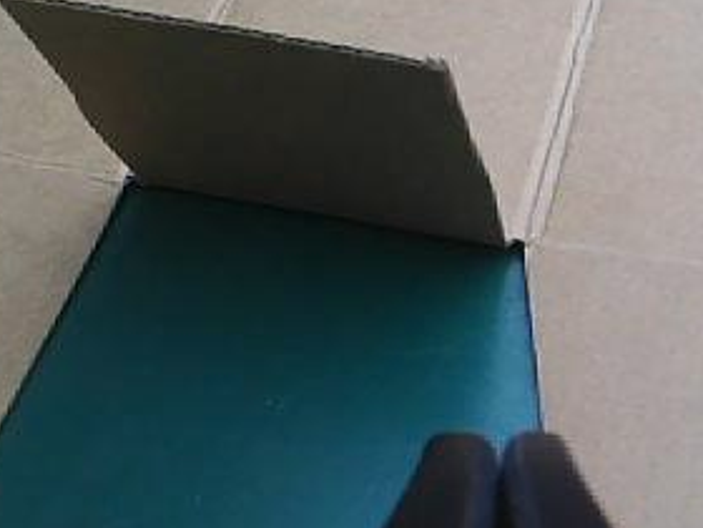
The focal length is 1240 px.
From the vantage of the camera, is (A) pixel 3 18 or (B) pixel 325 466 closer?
(B) pixel 325 466

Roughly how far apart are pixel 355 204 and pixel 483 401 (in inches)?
2.36

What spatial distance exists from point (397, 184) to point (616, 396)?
71 mm

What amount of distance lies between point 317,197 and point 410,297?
0.035 metres

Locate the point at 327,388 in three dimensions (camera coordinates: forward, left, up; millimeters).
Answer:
(292, 5, -29)

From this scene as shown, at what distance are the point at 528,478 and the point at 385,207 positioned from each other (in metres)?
0.203

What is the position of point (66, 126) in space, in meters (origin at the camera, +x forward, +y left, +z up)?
(0.349, 0.077, 0.038)

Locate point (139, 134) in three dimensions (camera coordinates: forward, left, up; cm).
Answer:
(30.8, 5.1, 3.2)

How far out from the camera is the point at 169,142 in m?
0.307

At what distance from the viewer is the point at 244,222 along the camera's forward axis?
1.059 feet

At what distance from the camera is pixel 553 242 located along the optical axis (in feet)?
1.001

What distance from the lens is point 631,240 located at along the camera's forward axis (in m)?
0.302

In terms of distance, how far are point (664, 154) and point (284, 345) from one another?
109 mm

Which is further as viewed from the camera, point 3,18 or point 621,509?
point 3,18

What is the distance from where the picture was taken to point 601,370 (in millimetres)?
283

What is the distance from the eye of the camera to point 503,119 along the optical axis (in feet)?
1.083

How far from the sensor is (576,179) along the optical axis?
31.5cm

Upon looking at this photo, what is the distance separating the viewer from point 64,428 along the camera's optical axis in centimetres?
29.4

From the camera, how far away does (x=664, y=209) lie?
0.306m

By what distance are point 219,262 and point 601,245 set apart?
9.6 cm
